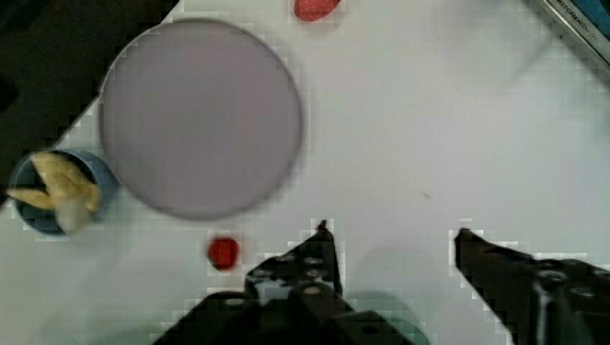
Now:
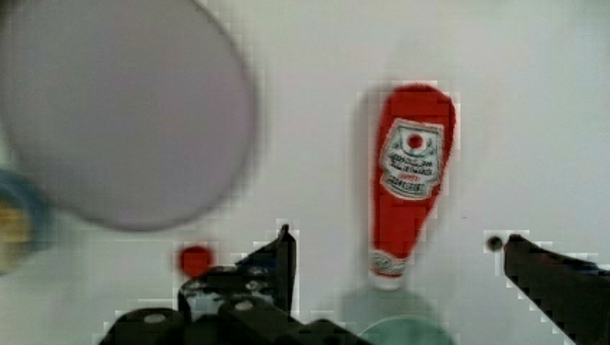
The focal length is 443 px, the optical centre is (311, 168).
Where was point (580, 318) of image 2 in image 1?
on the gripper
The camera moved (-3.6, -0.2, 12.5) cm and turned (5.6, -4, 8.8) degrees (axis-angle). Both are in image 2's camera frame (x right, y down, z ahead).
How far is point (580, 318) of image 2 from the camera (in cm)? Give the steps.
In image 1: it moves with the camera, so can't triangulate
Estimated depth ≈ 12.4 cm
